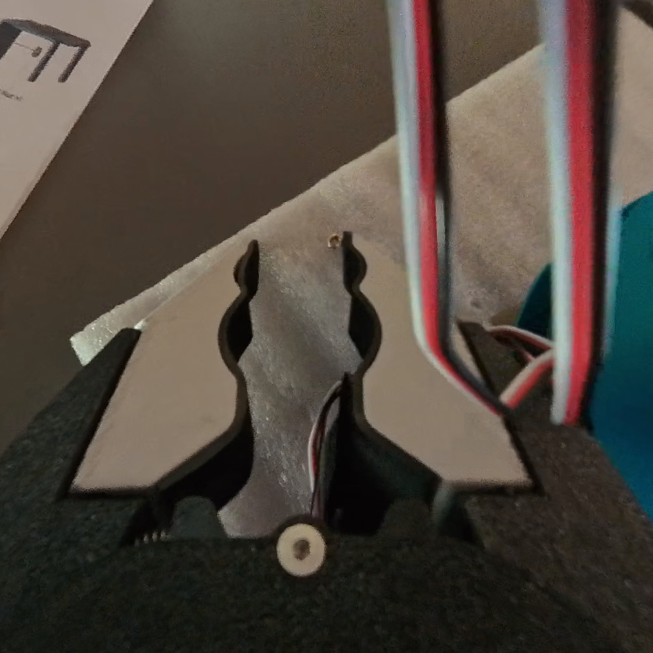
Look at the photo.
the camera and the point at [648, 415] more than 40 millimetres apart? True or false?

True

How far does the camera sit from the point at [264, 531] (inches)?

5.5 inches

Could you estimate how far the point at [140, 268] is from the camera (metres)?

0.150 metres

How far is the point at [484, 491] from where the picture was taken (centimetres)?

6.7 centimetres

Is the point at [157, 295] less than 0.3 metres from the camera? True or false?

True

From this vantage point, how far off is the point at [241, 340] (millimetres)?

105 millimetres

